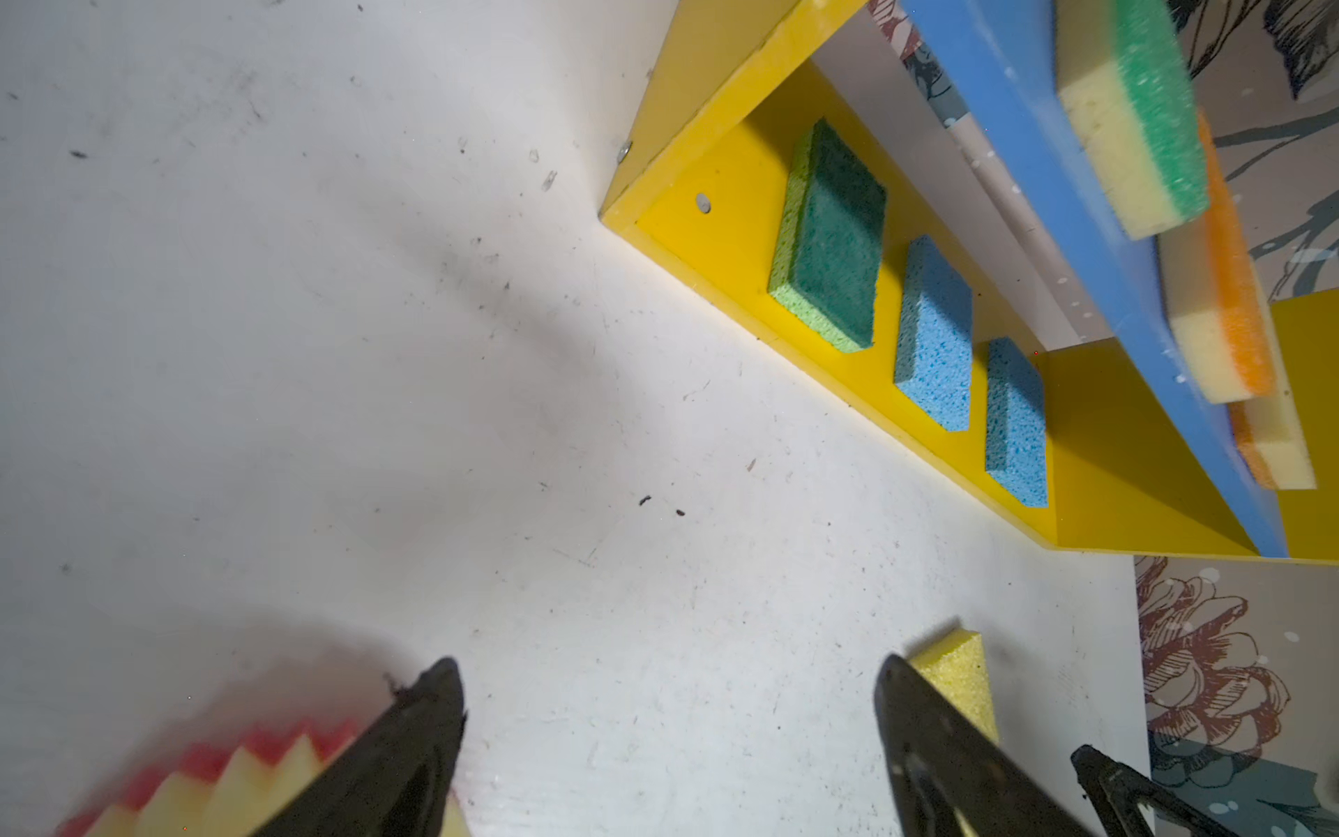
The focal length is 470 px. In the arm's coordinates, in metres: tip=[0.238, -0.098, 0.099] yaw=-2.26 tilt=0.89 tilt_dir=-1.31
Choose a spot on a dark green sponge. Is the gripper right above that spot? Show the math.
Dark green sponge: at (830, 242)
Where the gripper would land: (509, 610)
Offset right in the picture ≈ 0.155 m
Offset up in the picture ≈ 0.170 m
Picture right, in the arm's axes = (cos(yaw), sin(yaw)) = (cos(-2.26), sin(-2.26)) = (-0.636, -0.772)
Picture up, in the arm's axes = (-sin(yaw), cos(yaw)) = (0.772, -0.636)
Move = offset right * picture right + offset up * picture up = 0.155 * (-0.636, -0.772) + 0.170 * (0.772, -0.636) = (0.033, -0.228) m
New position = tip + move = (0.238, -0.098) + (0.033, -0.228) = (0.271, -0.326) m
Length of the move = sqrt(0.033^2 + (-0.228)^2) = 0.230 m
Lined up (within 0.02 m)? 0.230 >= 0.02, so no
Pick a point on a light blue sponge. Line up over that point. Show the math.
Light blue sponge: at (932, 370)
Where the gripper would land: (509, 610)
Offset right in the picture ≈ 0.269 m
Offset up in the picture ≈ 0.120 m
Picture right, in the arm's axes = (cos(yaw), sin(yaw)) = (cos(-2.26), sin(-2.26)) = (-0.636, -0.772)
Picture up, in the arm's axes = (-sin(yaw), cos(yaw)) = (0.772, -0.636)
Move = offset right * picture right + offset up * picture up = 0.269 * (-0.636, -0.772) + 0.120 * (0.772, -0.636) = (-0.078, -0.284) m
New position = tip + move = (0.238, -0.098) + (-0.078, -0.284) = (0.160, -0.382) m
Length of the move = sqrt((-0.078)^2 + (-0.284)^2) = 0.295 m
Lined up before moving (within 0.02 m)? 0.295 >= 0.02, so no
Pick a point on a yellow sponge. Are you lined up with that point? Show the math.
Yellow sponge: at (950, 664)
Where the gripper would land: (509, 610)
Offset right in the picture ≈ 0.277 m
Offset up in the picture ≈ -0.056 m
Picture right, in the arm's axes = (cos(yaw), sin(yaw)) = (cos(-2.26), sin(-2.26)) = (-0.636, -0.772)
Picture up, in the arm's axes = (-sin(yaw), cos(yaw)) = (0.772, -0.636)
Move = offset right * picture right + offset up * picture up = 0.277 * (-0.636, -0.772) + (-0.056) * (0.772, -0.636) = (-0.219, -0.178) m
New position = tip + move = (0.238, -0.098) + (-0.219, -0.178) = (0.019, -0.276) m
Length of the move = sqrt((-0.219)^2 + (-0.178)^2) = 0.282 m
Lined up (within 0.02 m)? 0.282 >= 0.02, so no
